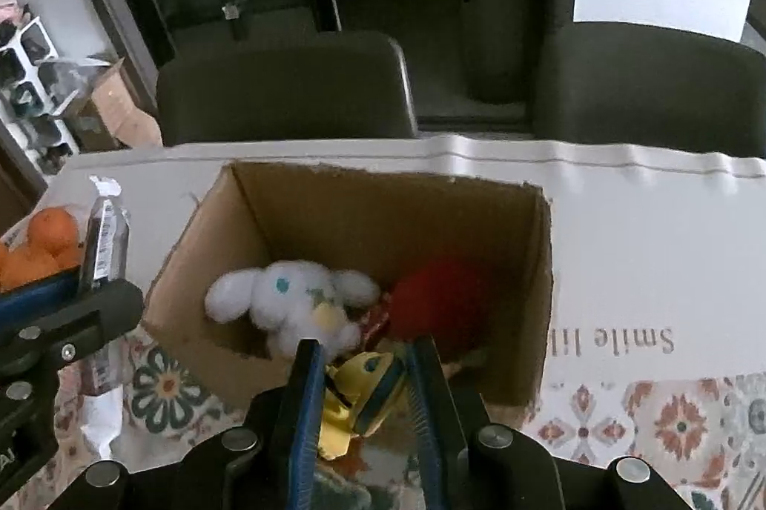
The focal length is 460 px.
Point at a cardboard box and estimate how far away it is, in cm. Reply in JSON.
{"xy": [264, 213], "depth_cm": 37.4}
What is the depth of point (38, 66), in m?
1.372
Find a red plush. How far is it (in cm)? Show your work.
Position in the image: (440, 299)
Endpoints: (389, 305), (486, 312)
Span in pixels = √((486 - 389)² + (312 - 305)²) = 97 px
Real span ≈ 7.3 cm
Distance from the camera = focal length × real span / span in pixels = 460 × 7.3 / 97 = 34.6 cm
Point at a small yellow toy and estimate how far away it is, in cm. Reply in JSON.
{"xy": [366, 387], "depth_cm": 11.9}
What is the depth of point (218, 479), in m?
0.064
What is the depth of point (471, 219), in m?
0.310
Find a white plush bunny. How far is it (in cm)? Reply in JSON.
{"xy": [292, 299], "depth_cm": 34.3}
